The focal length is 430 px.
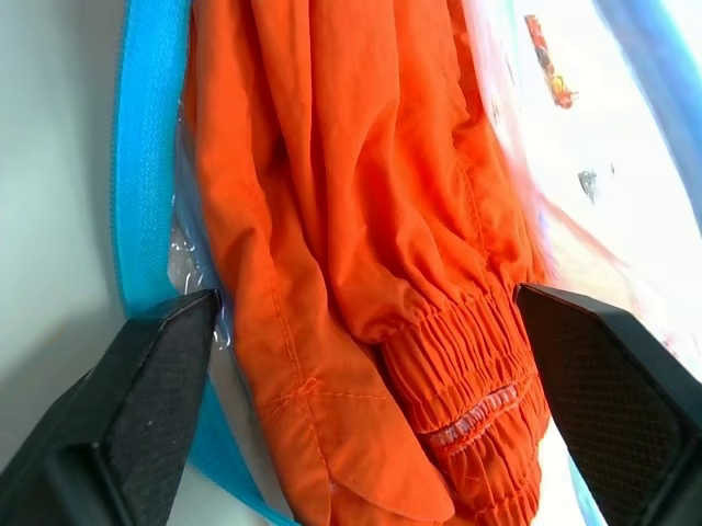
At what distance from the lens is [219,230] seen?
9.3 centimetres

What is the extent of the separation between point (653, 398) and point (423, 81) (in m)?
0.101

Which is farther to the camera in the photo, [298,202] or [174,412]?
[298,202]

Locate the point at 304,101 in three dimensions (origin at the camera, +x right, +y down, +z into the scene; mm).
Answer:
(-9, -35, 95)

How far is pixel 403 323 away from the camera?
0.355ft

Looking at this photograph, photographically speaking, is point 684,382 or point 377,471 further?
point 377,471

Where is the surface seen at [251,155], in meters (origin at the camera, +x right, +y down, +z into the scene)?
(-0.021, -0.024, 0.099)

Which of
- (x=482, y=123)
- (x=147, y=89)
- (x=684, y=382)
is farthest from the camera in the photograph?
(x=482, y=123)

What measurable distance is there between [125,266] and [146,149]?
0.025m

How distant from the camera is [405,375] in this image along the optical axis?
0.107 metres

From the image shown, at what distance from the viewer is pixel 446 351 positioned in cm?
11.0

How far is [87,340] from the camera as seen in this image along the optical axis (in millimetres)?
88

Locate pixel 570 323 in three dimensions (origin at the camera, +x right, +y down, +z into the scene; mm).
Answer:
(42, 12, 80)

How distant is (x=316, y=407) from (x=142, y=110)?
0.072 meters

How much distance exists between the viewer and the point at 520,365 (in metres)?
0.120

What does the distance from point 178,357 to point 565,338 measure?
0.071 metres

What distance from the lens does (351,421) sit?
0.314ft

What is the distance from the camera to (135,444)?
63 mm

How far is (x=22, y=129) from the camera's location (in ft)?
0.282

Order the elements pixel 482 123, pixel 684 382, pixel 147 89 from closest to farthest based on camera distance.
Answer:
pixel 684 382 < pixel 147 89 < pixel 482 123

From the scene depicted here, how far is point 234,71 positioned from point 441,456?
103 millimetres

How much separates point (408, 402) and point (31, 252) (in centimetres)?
8.8

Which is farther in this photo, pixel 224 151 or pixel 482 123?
pixel 482 123
